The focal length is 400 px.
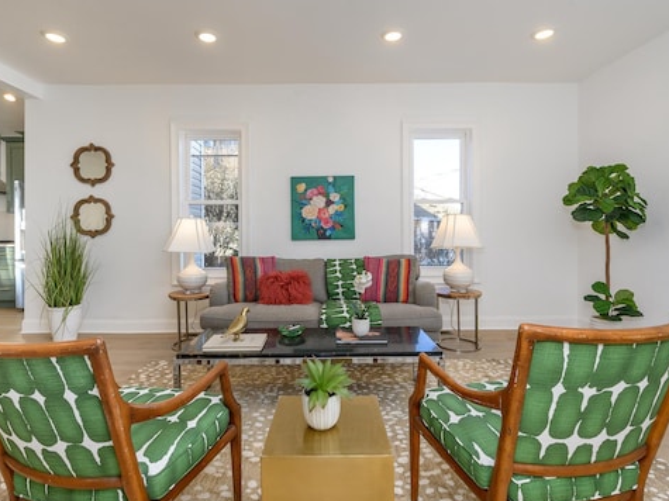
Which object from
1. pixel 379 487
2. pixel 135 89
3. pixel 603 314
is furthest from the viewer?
pixel 135 89

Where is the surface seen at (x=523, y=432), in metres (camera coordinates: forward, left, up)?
(1.12, -0.51, -0.49)

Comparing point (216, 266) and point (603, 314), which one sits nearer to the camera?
point (603, 314)

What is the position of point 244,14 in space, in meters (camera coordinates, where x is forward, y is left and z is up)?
(2.89, 0.66, 1.72)

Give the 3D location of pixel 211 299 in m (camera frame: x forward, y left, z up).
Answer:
(3.61, 1.11, -0.44)

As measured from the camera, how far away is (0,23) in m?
2.91

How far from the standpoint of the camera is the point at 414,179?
4547 mm

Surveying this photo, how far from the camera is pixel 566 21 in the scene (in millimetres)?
3140

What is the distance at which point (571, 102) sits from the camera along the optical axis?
175 inches

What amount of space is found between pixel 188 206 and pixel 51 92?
1.87 metres

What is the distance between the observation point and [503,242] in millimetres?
4482

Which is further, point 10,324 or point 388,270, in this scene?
point 10,324

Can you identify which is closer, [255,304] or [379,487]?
[379,487]

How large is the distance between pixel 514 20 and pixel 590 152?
6.20 feet

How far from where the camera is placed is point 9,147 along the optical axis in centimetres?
610

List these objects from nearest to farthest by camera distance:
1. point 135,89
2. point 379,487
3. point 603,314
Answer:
point 379,487 < point 603,314 < point 135,89

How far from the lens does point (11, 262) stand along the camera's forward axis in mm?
5819

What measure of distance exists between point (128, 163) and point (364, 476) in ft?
13.7

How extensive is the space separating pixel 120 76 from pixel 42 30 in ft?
3.07

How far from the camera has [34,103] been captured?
13.7 ft

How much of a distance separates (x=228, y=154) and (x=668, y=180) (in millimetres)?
4099

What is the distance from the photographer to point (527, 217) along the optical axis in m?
4.47

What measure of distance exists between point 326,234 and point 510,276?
206 cm
